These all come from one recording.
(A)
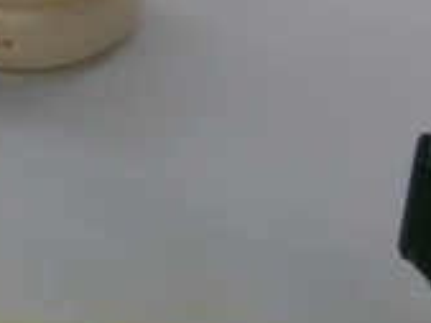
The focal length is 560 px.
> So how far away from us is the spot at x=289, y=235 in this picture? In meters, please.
0.183 metres
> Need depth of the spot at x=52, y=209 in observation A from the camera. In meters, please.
0.178 metres
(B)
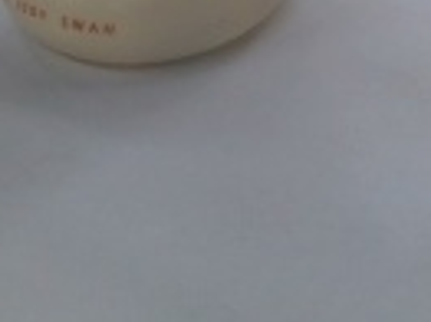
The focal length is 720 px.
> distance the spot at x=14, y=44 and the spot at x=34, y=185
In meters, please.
0.071 metres
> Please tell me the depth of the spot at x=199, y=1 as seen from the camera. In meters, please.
0.210 metres
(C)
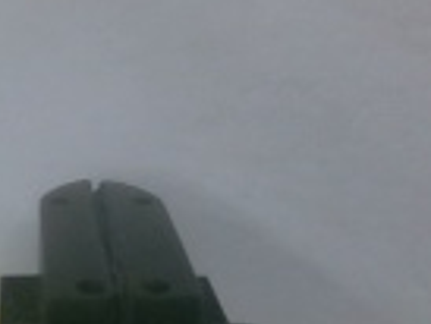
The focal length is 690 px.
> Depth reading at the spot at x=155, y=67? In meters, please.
0.129 metres
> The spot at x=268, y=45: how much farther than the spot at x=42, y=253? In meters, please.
0.053 metres
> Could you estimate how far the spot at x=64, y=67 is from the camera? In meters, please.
0.126 metres
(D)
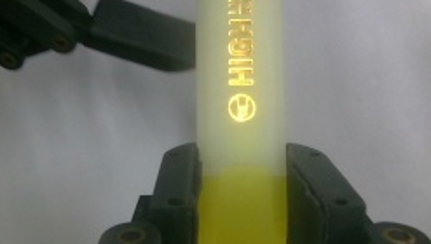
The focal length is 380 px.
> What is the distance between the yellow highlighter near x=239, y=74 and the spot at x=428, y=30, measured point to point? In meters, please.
0.121 metres
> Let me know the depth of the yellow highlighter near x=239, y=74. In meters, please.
0.087 metres
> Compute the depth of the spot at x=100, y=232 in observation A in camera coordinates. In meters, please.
0.174 metres
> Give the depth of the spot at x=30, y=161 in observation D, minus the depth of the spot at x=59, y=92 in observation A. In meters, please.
-0.045 metres
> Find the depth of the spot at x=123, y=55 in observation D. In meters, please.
0.131 metres
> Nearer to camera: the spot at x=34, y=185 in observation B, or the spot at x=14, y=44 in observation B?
the spot at x=34, y=185 in observation B
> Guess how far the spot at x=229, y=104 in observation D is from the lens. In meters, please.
0.086 metres
